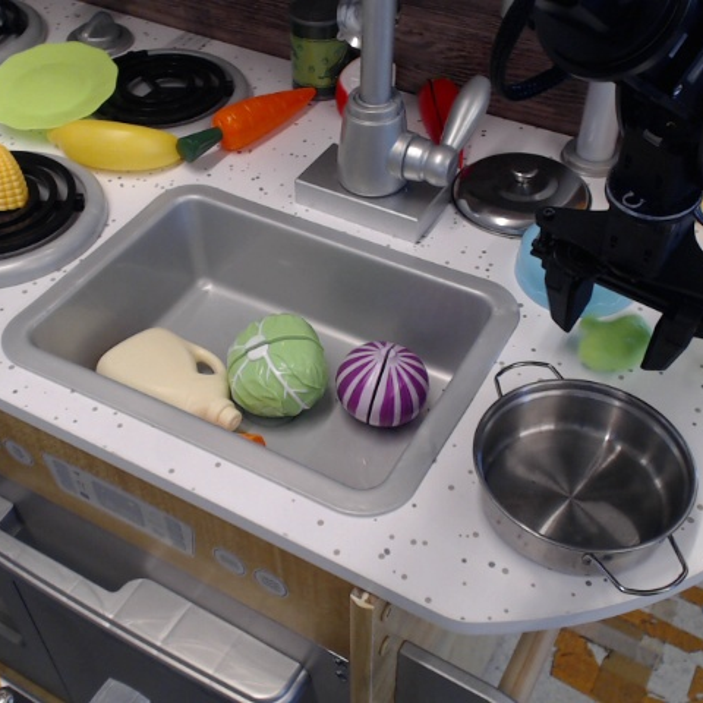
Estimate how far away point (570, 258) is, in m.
0.433
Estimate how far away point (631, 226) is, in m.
0.387
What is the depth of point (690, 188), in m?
0.366
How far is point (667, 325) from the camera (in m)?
0.417
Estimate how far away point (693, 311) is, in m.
0.410
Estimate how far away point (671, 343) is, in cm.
42.4
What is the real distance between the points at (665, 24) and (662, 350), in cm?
21.0
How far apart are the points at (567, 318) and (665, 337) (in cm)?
5.8
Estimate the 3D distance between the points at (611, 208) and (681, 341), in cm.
7.8
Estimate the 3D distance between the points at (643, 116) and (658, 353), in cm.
13.1
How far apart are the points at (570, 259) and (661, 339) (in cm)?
5.7
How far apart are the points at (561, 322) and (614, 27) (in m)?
0.232
